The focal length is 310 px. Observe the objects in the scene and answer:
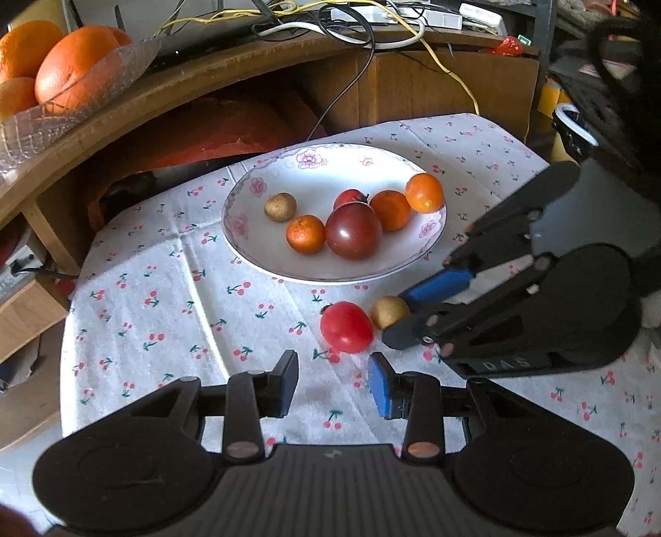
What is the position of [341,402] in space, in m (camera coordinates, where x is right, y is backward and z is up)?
(0.005, -0.174, -0.069)

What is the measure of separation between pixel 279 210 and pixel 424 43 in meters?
0.302

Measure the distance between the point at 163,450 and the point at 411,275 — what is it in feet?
0.686

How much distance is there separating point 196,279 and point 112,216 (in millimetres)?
181

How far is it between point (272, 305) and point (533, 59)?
684mm

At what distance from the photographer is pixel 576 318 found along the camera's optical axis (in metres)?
0.076

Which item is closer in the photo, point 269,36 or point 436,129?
point 269,36

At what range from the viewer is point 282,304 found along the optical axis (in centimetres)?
22.0

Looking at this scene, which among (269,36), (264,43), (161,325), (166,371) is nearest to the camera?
(166,371)

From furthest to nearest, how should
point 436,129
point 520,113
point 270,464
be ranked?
point 520,113 → point 436,129 → point 270,464

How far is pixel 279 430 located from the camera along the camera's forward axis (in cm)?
16.3

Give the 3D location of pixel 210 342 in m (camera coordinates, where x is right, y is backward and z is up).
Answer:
(-0.085, -0.200, -0.039)

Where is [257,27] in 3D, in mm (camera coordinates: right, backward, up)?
(-93, -277, 327)

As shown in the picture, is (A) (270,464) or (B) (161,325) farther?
(B) (161,325)

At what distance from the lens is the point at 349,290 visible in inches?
8.91

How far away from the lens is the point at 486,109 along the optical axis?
0.426 metres

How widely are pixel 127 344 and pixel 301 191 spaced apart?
20.9cm

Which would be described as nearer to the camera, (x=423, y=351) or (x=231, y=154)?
(x=423, y=351)

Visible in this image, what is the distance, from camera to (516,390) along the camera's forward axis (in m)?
0.169

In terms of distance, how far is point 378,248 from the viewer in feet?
0.731

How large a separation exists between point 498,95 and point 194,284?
0.572 m

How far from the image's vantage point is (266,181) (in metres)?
0.282

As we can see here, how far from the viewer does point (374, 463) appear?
0.056 meters
